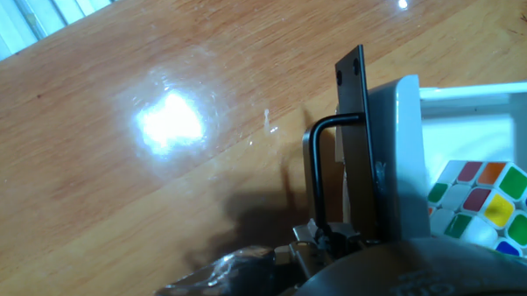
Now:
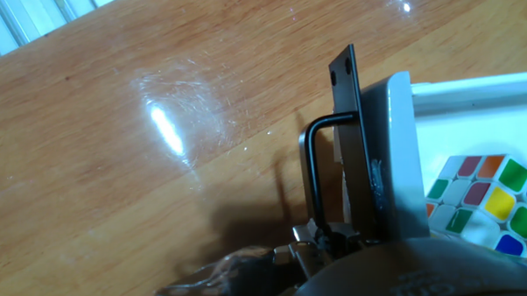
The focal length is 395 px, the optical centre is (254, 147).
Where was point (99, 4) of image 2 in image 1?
[69, 22]
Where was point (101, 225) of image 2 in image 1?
[74, 240]
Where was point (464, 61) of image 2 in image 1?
[437, 72]
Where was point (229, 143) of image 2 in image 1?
[201, 157]
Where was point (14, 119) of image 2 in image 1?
out of view
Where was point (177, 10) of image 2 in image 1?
[147, 25]
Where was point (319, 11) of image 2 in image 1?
[290, 25]
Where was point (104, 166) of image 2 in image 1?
[76, 182]
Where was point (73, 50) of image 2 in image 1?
[44, 68]
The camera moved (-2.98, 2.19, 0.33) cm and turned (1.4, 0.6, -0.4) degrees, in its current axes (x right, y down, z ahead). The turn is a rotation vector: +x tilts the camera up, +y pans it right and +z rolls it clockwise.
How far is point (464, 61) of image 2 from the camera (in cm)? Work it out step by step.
Match in image 1: (437, 72)
Lens distortion: small
Corrected for the turn = (437, 72) rotated by (-1.4, -0.6, 0.4) degrees = (432, 84)
Shift in x = 432 − 464 = -32 px
Pixels from centre = 432 − 254 = 178 px
Depth = (focal length × move right − pixels from centre × move ahead) / shift = (395 × (-2.98) − 178 × 0.33) / (-32) = (-1177.1 − 58.74) / (-32) = -1235.84 / (-32) = 38.6 cm
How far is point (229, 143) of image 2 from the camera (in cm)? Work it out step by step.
Match in image 1: (201, 157)
Lens distortion: small
Corrected for the turn = (201, 157) rotated by (-1.4, -0.6, 0.4) degrees = (197, 166)
Shift in x = 197 − 229 = -32 px
Pixels from centre = 197 − 254 = -57 px
Depth = (focal length × move right − pixels from centre × move ahead) / shift = (395 × (-2.98) − (-57) × 0.33) / (-32) = (-1177.1 − (-18.81)) / (-32) = -1158.29 / (-32) = 36.2 cm
